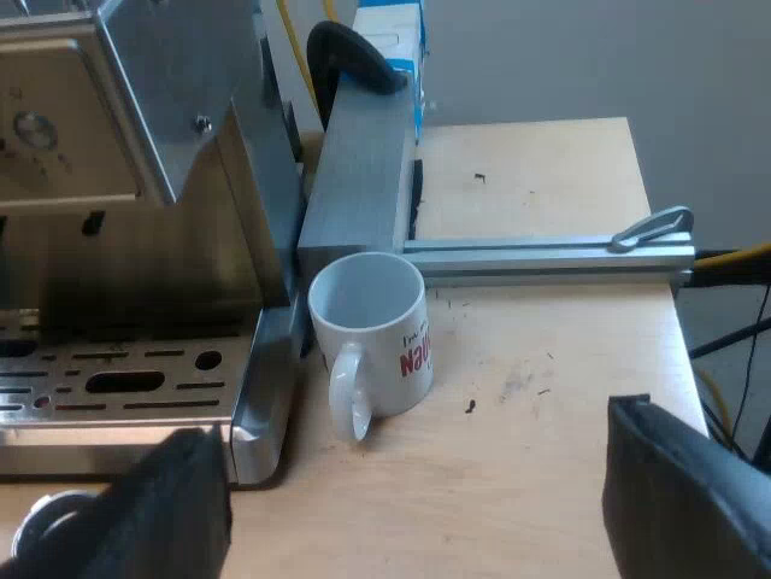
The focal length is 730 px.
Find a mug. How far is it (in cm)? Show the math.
Location: (368, 296)
Endpoints: (358, 253), (391, 415)
Size in the image = √((391 - 358)² + (415 - 253)²) = 165 px
True size ≈ 12.1 cm
Distance = focal length · true size / size in the image = 730 · 12.1 / 165 = 53.5 cm
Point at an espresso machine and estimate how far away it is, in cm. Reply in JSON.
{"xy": [153, 205], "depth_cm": 37.4}
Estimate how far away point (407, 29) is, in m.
0.88
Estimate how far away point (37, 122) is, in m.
0.34
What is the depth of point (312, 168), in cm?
74.3
